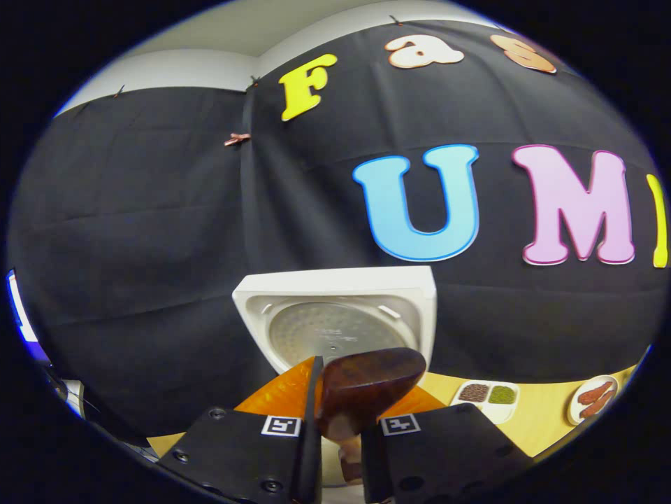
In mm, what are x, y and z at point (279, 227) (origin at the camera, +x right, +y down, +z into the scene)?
(-200, -102, 787)

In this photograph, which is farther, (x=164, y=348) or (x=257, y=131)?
(x=257, y=131)

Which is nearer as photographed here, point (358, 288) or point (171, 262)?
point (358, 288)

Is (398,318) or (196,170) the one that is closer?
(398,318)

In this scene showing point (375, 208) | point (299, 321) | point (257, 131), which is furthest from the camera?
point (257, 131)

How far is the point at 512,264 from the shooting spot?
39.8 centimetres

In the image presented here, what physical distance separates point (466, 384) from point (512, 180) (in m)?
0.556

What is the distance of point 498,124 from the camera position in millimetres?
336

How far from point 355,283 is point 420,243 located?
1.226 ft

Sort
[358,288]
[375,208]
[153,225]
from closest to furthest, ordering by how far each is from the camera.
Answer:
[358,288] → [375,208] → [153,225]

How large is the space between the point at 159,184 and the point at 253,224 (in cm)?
44.6

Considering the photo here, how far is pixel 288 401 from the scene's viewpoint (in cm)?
8.0

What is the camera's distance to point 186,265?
0.705 meters

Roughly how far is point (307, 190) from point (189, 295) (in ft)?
2.025

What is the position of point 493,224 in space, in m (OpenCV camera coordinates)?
(0.359, -0.074, 0.416)

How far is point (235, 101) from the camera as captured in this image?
29.05 inches

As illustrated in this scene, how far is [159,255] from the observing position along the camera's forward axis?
0.647 metres

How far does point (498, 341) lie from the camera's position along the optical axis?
0.427 m

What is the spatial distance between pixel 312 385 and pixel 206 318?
84.0 cm

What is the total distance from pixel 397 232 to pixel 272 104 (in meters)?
0.762

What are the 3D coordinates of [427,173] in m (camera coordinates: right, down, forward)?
(0.220, -0.216, 0.479)

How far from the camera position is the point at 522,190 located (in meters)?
0.352

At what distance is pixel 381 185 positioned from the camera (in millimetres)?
544
